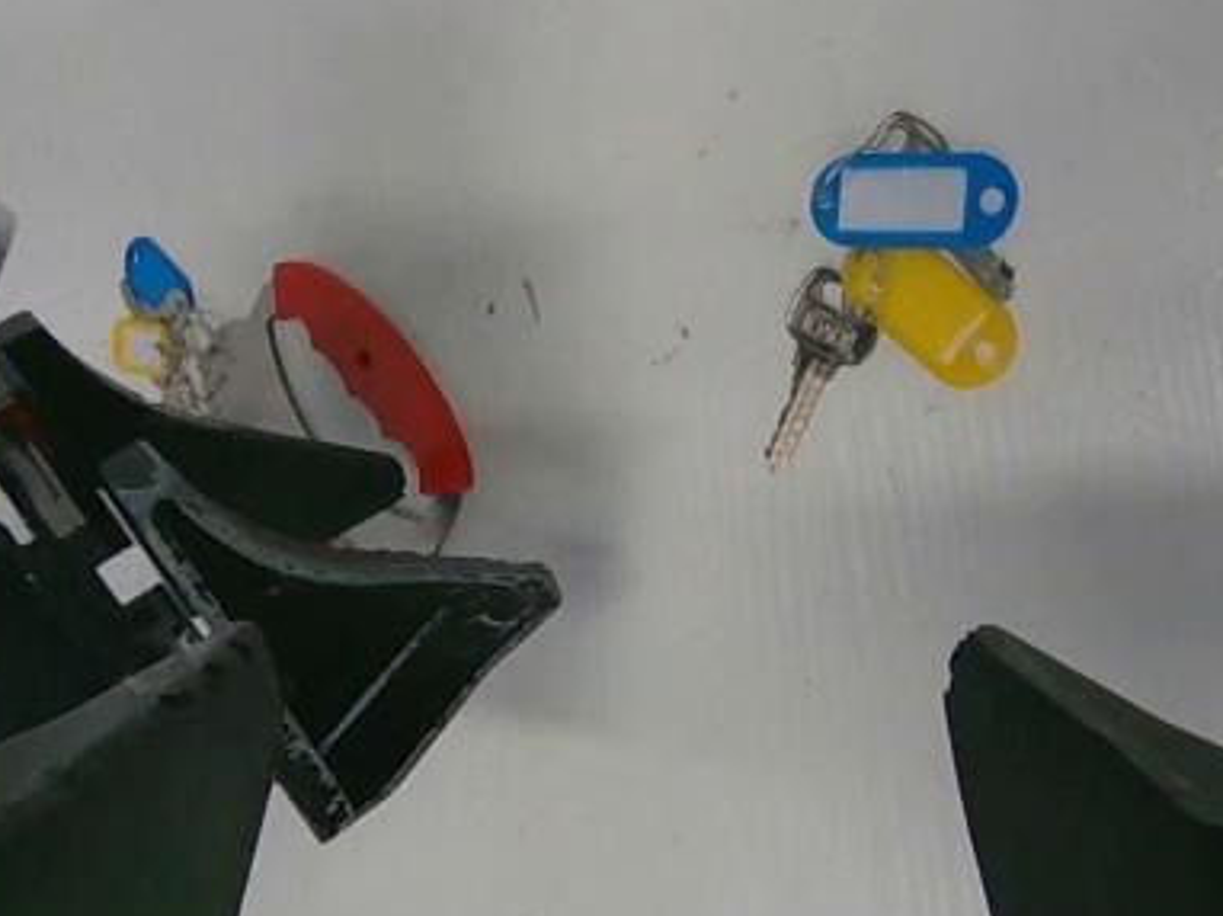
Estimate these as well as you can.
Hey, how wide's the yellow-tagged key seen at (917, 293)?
2.1 cm

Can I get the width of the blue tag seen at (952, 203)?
2.2 cm

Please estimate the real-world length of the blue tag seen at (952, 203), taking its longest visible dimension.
4.9 cm

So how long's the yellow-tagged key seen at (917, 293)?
4.4 cm

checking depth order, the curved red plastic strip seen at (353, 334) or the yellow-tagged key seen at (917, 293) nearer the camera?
the yellow-tagged key

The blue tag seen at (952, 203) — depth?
28.6 cm

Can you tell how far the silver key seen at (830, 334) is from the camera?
31.0 cm

